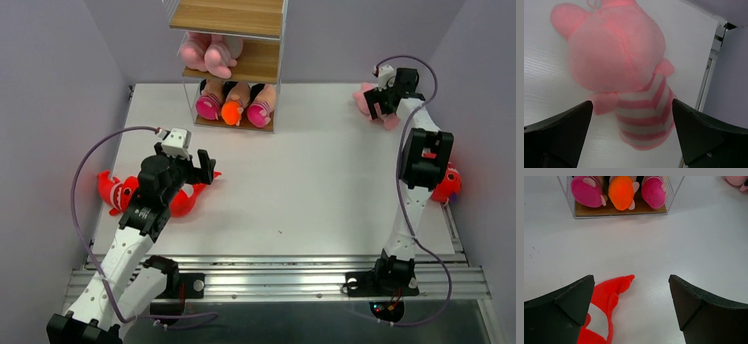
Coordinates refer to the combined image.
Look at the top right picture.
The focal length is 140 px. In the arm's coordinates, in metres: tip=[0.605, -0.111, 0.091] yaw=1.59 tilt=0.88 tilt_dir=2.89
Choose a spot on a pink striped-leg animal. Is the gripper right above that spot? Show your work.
Pink striped-leg animal: pixel (619, 59)
Spot straight below the gripper: (631, 102)
Gap right in the image ~ -0.017 m
Gap up in the image ~ 0.043 m
Image right, in the arm's axes = (cos(yaw), sin(yaw)) = (cos(1.59), sin(1.59)) = (-0.019, 1.000)
Image up, in the arm's axes = (-sin(yaw), cos(yaw)) = (-1.000, -0.019)
Move = gap right * image right + gap up * image up = -0.017 * (-0.019, 1.000) + 0.043 * (-1.000, -0.019) = (-0.043, -0.018) m
Target = tip + move = (0.605, -0.111) + (-0.043, -0.018) = (0.562, -0.129) m
Distance to move = sqrt((-0.043)**2 + (-0.018)**2) = 0.047 m
Lined up (within 0.02 m)? 0.047 >= 0.02, so no
